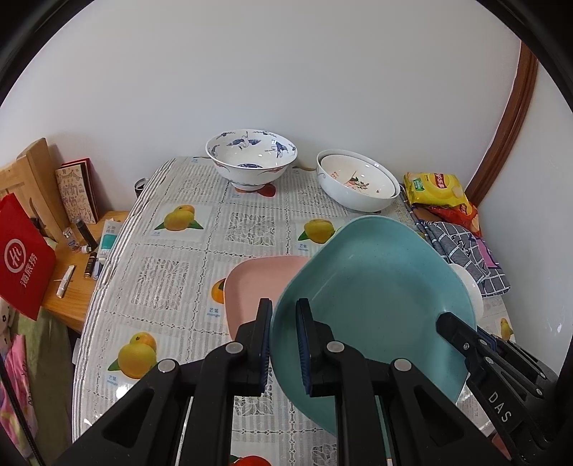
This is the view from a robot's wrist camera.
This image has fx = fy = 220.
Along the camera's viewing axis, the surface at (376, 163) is 48.3 centimetres out.
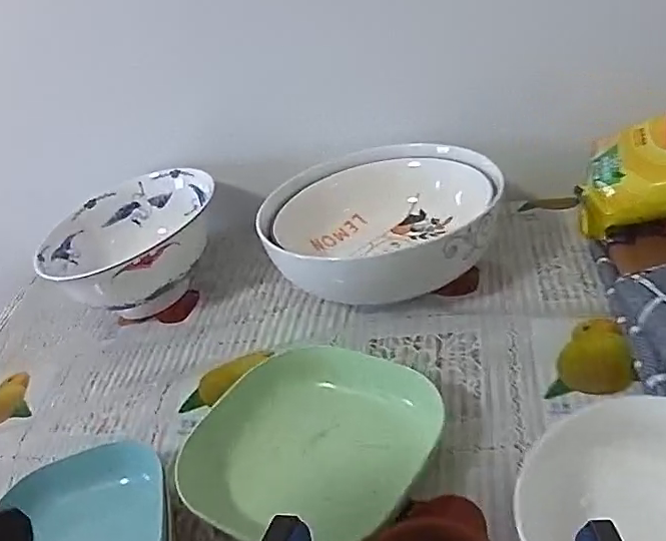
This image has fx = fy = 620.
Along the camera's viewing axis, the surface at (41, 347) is 55.0 centimetres out.
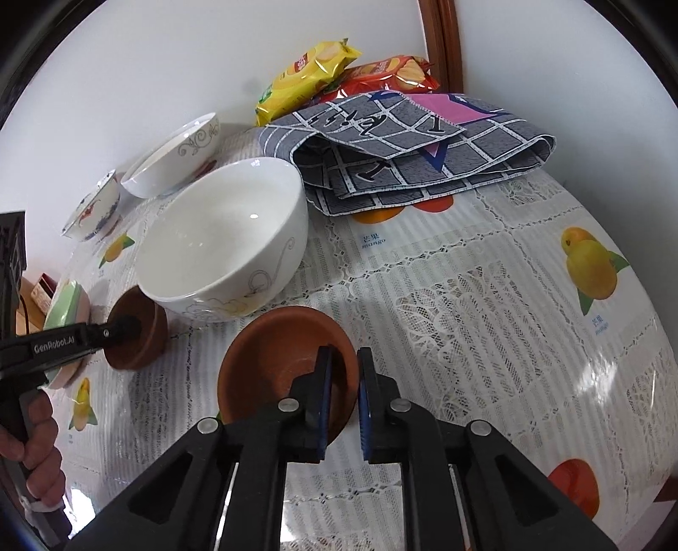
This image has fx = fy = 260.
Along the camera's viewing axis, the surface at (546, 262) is 13.9 centimetres out.
